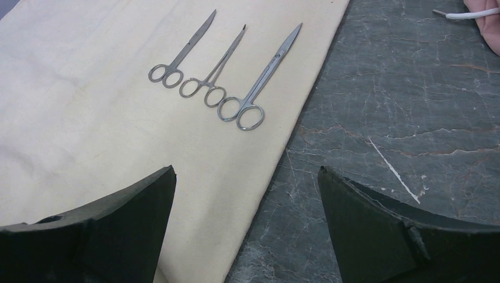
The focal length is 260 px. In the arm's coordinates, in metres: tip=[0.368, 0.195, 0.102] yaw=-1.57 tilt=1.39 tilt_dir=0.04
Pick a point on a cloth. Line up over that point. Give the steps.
Cloth: pixel (98, 127)
Spot straight below the gripper: (266, 208)
Error right in the image ≈ -0.205 m
Error up in the image ≈ 0.109 m
Image right, in the arm's axes = (cos(yaw), sin(yaw)) = (cos(-1.57), sin(-1.57)) = (0.001, -1.000)
Image up, in the arm's axes = (-sin(yaw), cos(yaw)) = (1.000, 0.001)
Move = error right × image right + error up × image up = -0.205 × (0.001, -1.000) + 0.109 × (1.000, 0.001) = (0.109, 0.205) m
Target = tip + move = (0.368, 0.195) + (0.109, 0.205) = (0.477, 0.400) m
Distance to move = √(0.109² + 0.205²) = 0.232 m
Already lined up (within 0.02 m)? 0.232 ≥ 0.02, so no
